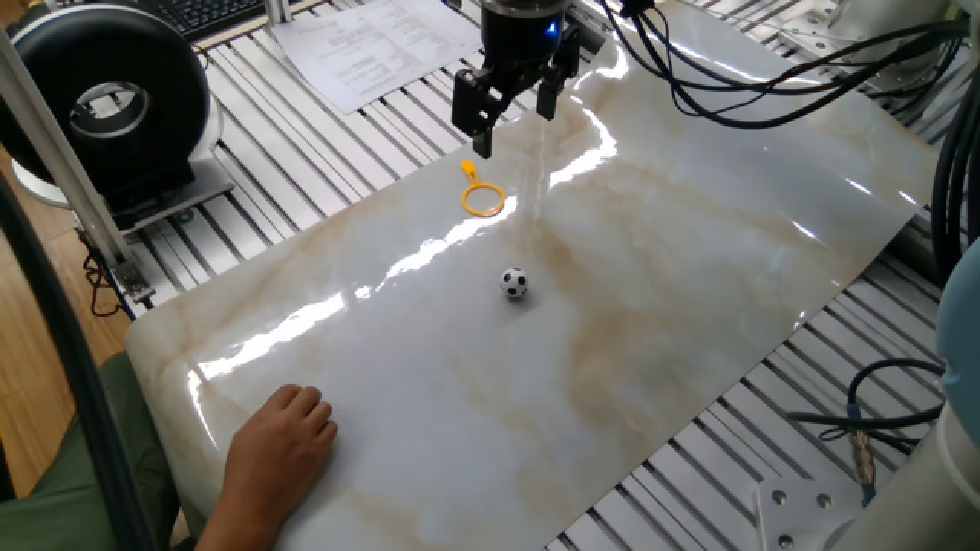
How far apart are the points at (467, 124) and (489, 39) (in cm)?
8.0
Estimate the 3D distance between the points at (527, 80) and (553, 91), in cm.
5.4
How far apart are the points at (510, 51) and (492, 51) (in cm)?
2.0
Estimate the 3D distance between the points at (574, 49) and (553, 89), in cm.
4.7
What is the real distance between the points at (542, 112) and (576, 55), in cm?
7.4
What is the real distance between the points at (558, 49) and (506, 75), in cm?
8.8
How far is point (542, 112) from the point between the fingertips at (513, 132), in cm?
4.4
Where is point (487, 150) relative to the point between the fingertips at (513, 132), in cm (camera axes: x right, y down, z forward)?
-2.7, 2.5, -3.0
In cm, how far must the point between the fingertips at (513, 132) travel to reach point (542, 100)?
4.8
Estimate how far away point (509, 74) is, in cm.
66.5
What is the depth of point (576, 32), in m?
0.693
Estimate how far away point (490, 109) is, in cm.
67.9
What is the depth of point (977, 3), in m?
0.352
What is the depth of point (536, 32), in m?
0.618
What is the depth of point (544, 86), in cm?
74.1
